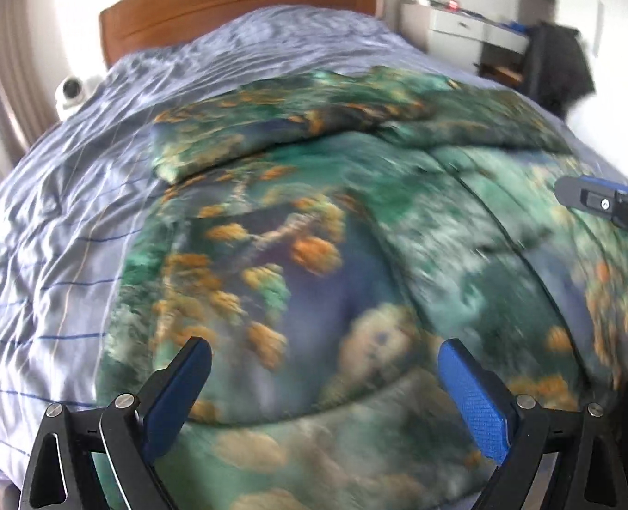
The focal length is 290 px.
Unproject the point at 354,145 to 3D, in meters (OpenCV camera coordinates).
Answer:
(0.037, -0.103, 0.253)

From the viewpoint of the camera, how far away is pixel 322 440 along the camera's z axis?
0.10 m

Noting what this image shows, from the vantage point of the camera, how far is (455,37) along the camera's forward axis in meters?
1.20

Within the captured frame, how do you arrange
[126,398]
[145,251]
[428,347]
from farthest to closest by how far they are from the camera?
1. [145,251]
2. [428,347]
3. [126,398]

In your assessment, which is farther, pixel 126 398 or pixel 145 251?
pixel 145 251

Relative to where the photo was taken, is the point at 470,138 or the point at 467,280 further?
the point at 470,138

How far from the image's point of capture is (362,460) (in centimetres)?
9.6

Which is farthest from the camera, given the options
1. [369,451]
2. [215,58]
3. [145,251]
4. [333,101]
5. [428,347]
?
[215,58]

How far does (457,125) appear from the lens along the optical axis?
259 millimetres

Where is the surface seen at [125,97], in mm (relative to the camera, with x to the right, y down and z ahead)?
(-606, -505, 662)

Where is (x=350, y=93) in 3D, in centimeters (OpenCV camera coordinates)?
(4.3, -20.1, 31.3)

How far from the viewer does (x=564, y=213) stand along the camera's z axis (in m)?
0.18

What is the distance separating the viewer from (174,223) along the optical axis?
190 mm

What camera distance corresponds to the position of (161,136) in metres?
0.27

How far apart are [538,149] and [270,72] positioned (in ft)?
1.92

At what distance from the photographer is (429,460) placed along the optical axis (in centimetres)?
9.4

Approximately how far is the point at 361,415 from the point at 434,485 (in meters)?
0.05

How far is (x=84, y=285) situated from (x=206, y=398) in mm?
162

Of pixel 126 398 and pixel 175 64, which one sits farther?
pixel 175 64

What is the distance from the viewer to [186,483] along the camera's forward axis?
0.275 ft

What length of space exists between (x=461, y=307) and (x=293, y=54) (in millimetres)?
971

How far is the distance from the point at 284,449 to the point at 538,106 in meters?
0.74

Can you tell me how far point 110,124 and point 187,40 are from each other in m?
1.23
